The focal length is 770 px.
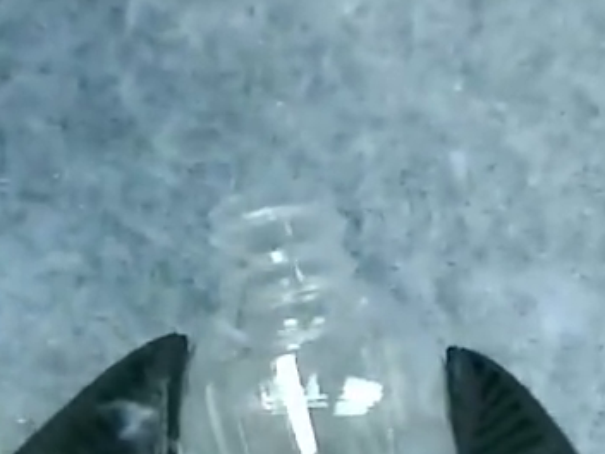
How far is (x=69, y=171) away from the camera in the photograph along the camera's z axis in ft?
0.446

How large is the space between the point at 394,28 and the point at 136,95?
46mm

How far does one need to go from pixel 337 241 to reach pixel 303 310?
0.015m

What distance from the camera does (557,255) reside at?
143 millimetres

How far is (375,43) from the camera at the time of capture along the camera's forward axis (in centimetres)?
13.2

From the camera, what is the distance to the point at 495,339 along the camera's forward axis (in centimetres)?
14.6

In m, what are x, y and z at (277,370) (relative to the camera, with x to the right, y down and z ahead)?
(-0.005, 0.027, 0.146)

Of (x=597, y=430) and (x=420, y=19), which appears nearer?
(x=420, y=19)

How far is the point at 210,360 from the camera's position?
14.6 cm

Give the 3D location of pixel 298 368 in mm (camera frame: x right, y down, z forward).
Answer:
(-1, 27, 146)

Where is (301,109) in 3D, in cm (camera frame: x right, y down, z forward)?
(0.0, -2.1, 13.5)

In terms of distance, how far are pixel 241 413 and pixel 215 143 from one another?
52mm

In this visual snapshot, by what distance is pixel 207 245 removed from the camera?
0.140m

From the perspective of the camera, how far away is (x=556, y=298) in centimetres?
14.5

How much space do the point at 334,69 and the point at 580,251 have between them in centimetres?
5.6

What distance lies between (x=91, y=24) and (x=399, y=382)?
8.3 centimetres

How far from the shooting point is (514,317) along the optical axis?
0.145 m

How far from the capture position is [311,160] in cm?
13.7

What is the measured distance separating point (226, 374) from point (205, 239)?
27 mm
